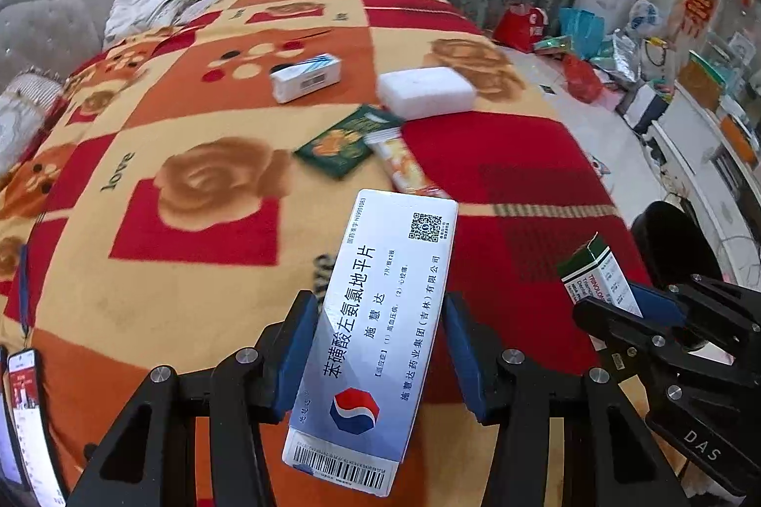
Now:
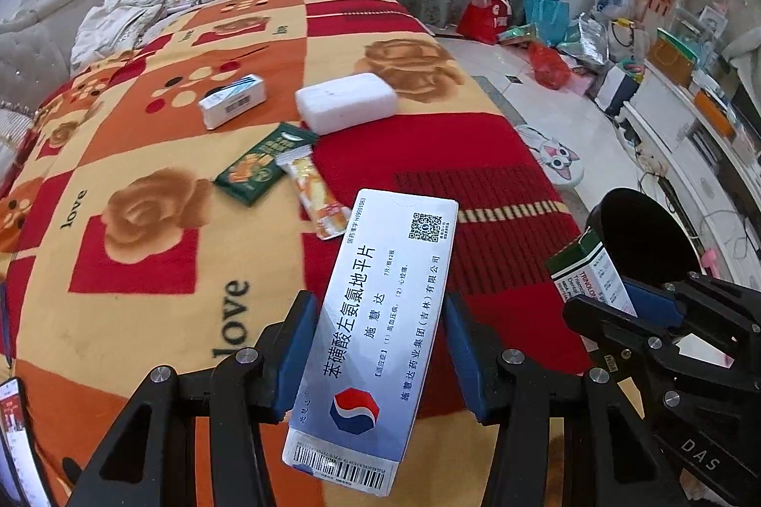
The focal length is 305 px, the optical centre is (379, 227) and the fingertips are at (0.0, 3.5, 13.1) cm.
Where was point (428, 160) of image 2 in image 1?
[501, 157]
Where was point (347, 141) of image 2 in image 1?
[429, 129]
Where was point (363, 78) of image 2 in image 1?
[441, 71]
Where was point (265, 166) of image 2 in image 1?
[352, 143]
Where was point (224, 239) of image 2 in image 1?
[310, 211]
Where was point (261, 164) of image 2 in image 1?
[348, 140]
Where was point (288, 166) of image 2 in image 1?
[378, 145]
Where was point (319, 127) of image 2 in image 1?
[405, 112]
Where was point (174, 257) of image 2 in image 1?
[250, 226]
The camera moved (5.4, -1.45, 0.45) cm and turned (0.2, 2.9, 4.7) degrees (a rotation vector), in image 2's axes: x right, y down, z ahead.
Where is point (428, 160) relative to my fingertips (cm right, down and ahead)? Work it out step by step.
In image 1: (501, 157)
Lens distortion: too large to triangulate
Depth: about 25.9 cm
Right of the camera: about 4.2 cm
Down from the camera: about -5.9 cm
Offset = (right, down, depth) - fingertips = (4.2, -5.9, 25.9) - (0.0, 3.5, 13.1) = (4.2, -9.4, 12.8) cm
If I closed now, would that point be between the fingertips? no
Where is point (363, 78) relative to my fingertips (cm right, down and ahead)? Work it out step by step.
In image 1: (441, 71)
Lens distortion: too large to triangulate
Depth: about 28.3 cm
Right of the camera: about -1.7 cm
Down from the camera: about -15.1 cm
Offset = (right, down, depth) - fingertips = (-1.7, -15.1, 28.3) - (0.0, 3.5, 13.1) = (-1.7, -18.6, 15.2) cm
If I closed now, would that point be between the fingertips? no
